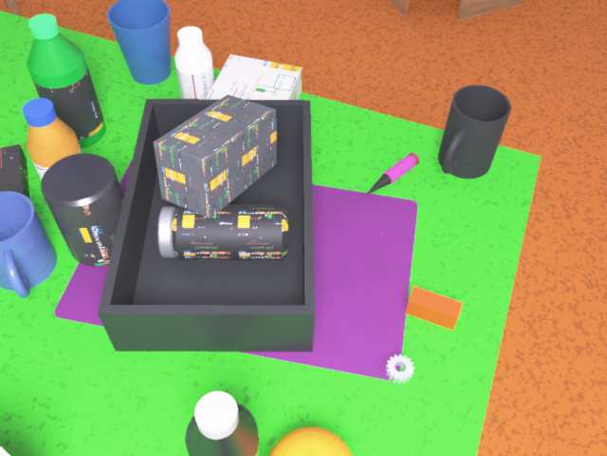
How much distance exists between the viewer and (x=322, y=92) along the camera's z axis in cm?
197.7

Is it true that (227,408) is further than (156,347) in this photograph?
No

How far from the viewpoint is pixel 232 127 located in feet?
2.185

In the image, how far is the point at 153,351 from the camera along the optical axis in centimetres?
63.4

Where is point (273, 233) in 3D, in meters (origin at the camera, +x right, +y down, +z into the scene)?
(-0.031, 0.005, 0.659)

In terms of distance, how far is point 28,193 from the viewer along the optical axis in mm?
759

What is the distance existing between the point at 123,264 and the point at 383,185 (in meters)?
0.324

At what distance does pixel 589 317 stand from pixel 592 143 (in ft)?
2.020

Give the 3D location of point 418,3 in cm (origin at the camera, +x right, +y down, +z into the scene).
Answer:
(42.3, -82.3, 229.7)

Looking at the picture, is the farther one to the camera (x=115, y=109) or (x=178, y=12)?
(x=178, y=12)

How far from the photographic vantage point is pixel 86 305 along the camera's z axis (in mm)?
667

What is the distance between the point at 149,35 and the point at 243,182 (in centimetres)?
27.5

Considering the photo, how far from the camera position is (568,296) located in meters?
1.522

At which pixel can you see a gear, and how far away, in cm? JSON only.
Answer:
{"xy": [404, 365], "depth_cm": 62.3}

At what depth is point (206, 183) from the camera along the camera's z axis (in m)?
0.633

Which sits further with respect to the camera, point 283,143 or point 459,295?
point 283,143

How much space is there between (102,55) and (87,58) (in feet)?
0.073

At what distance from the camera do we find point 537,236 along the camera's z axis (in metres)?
1.636
